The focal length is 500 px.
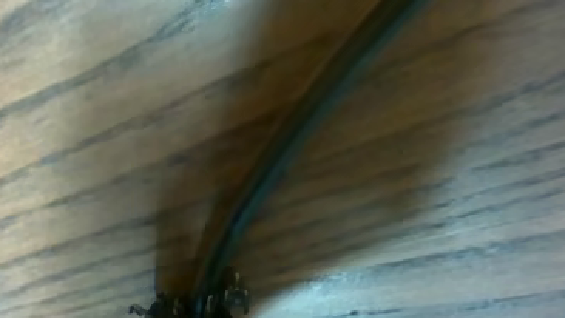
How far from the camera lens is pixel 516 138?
74 millimetres

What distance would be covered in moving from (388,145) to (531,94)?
19 mm

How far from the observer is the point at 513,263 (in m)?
0.09

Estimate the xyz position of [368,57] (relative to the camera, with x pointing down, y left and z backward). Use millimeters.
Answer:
(-14, -11, -69)

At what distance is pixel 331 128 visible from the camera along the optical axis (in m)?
0.07

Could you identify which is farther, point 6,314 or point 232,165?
point 6,314

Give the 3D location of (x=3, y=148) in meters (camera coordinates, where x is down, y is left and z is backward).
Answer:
(-0.002, 0.047, -0.079)

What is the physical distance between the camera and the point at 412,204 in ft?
0.26

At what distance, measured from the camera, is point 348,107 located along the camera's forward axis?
73mm

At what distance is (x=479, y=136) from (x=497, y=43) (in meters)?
0.01

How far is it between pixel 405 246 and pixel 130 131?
1.87 inches

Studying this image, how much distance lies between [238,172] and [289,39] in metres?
0.02

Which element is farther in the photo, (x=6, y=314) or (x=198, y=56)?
(x=6, y=314)

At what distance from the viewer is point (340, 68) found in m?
0.07

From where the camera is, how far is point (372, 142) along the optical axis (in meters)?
0.08

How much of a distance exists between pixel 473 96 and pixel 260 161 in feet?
0.10

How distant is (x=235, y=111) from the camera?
0.07 meters

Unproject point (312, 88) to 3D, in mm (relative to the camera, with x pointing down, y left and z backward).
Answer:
(-10, -4, -72)

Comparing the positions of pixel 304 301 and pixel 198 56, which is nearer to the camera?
pixel 198 56

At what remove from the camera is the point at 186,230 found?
8.6 centimetres

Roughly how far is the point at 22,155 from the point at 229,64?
0.131 feet
